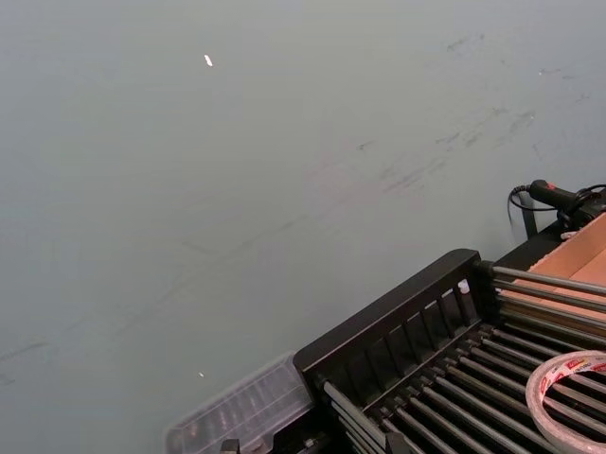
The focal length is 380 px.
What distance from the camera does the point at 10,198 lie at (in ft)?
1.210

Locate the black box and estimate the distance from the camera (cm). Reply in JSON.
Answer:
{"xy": [388, 331], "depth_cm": 40.4}

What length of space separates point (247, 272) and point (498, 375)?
29.6 cm

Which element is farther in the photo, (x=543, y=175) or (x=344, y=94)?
(x=543, y=175)

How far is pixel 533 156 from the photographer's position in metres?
0.612

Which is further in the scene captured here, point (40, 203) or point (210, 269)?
point (210, 269)

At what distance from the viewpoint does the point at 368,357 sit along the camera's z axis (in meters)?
0.408

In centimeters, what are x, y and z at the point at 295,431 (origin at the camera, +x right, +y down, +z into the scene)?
(-1.1, 20.9, 38.1)

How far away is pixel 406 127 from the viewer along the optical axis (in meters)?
0.495

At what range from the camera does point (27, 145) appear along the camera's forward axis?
0.356 meters

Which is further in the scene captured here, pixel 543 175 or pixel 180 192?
pixel 543 175

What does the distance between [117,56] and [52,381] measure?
0.370 m

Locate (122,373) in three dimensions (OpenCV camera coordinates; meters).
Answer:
(-0.224, 0.178, 0.454)

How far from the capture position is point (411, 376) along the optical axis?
1.343 ft

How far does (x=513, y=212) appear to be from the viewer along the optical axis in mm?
626

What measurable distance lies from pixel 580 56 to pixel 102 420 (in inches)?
34.19

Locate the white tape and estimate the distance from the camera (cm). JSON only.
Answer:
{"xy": [568, 384], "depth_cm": 30.6}

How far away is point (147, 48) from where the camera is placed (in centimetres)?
35.3

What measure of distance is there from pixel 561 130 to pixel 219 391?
0.673m
